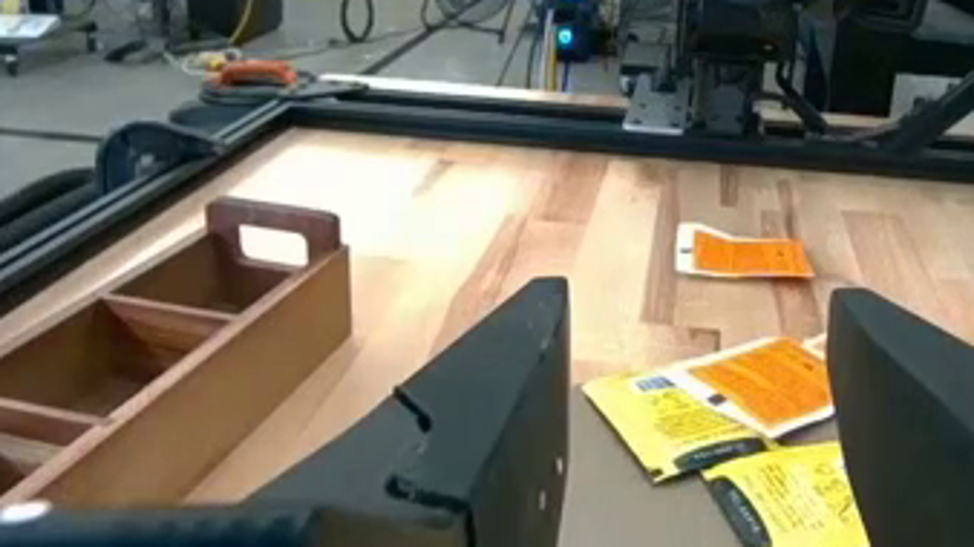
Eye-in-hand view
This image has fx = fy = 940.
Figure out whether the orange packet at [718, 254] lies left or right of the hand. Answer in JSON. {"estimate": "right"}
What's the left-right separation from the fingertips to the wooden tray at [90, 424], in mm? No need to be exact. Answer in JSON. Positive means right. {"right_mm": -187}
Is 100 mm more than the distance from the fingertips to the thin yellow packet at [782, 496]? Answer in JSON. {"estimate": false}
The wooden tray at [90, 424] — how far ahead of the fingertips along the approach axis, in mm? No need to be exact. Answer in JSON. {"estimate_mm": 158}
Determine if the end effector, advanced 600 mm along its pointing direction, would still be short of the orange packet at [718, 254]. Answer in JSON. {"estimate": false}
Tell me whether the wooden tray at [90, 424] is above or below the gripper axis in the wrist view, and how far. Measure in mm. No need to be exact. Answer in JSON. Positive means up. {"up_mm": -129}
